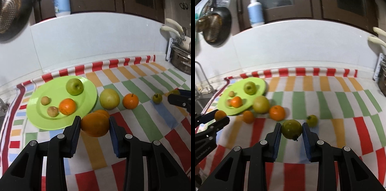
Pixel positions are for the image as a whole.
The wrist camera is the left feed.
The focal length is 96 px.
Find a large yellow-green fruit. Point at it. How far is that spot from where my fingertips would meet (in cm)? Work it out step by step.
Where the fingertips would meet: at (94, 119), depth ≈ 13.1 cm
Large yellow-green fruit: at (109, 99), depth ≈ 21.2 cm
Ahead = object depth - fingertip depth = 21.2 - 13.1 = 8.1 cm
Right of the fingertips ≈ 3.4 cm
Down from the fingertips ≈ -2.4 cm
Distance = √(ahead² + right² + down²) = √(8.1² + 3.4² + (-2.4)²) = 9.1 cm
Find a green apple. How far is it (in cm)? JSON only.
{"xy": [75, 86], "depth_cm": 25.8}
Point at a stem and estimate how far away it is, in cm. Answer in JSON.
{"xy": [132, 95], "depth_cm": 21.6}
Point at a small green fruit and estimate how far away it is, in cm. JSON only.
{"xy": [157, 98], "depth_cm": 22.1}
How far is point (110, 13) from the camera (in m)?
0.275
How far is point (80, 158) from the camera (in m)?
0.148
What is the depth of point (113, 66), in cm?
40.7
